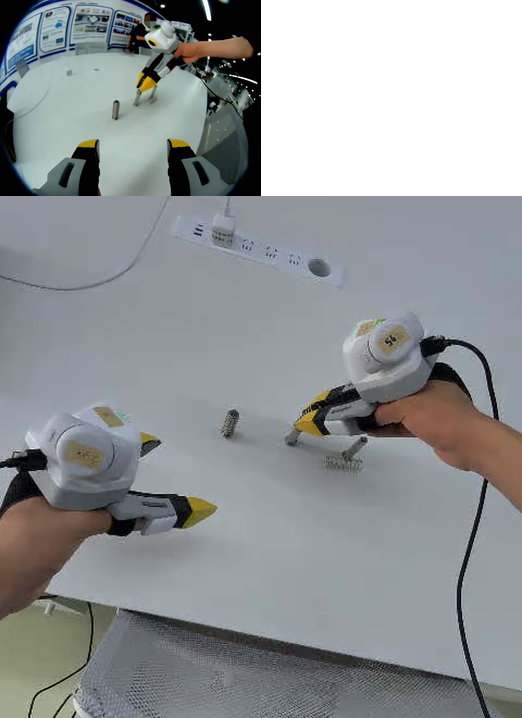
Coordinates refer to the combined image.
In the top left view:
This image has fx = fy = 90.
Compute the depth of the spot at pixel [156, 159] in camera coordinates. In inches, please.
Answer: ~6.0 inches
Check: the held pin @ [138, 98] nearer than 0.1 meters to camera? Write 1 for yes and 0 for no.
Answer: 0
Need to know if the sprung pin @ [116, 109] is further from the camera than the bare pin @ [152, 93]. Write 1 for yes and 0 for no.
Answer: 0
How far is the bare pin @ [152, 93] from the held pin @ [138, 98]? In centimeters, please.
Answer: ~8.1 centimeters
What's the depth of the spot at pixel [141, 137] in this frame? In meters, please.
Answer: ~0.194 meters
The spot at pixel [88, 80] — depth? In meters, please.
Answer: ~0.349 meters
